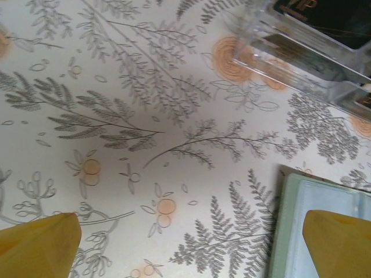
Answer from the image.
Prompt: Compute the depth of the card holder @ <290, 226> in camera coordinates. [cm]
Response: 17.3 cm

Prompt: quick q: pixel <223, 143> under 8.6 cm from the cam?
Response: no

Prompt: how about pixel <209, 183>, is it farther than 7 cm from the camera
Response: yes

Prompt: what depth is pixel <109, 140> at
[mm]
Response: 156 mm

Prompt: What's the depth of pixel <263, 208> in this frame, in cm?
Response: 18.0 cm

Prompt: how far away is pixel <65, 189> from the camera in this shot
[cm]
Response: 14.6 cm

